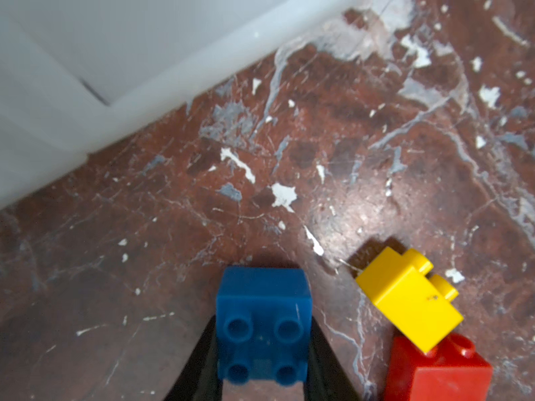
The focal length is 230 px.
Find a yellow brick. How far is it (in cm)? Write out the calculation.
Position in the image: (408, 298)
Endpoints: (388, 319), (428, 279)
Span in pixels = √((428 − 388)² + (319 − 279)²) = 57 px
Physical span ≈ 1.9 cm
Distance = focal length × physical span / span in pixels = 230 × 1.9 / 57 = 7.7 cm
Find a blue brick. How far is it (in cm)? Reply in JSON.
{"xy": [262, 324], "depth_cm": 7.4}
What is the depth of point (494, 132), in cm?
8.5
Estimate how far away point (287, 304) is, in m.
0.073
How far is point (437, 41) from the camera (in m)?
0.078
